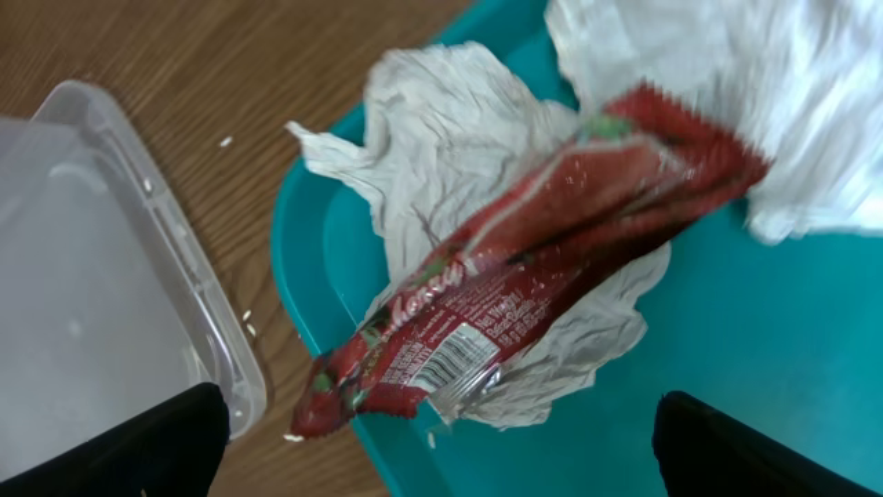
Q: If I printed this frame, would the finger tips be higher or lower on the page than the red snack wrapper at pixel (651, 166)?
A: lower
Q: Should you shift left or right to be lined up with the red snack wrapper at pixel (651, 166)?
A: right
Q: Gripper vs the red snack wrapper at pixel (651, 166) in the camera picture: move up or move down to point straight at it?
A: up
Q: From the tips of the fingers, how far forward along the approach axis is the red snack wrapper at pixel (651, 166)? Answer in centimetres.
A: about 3.6 cm
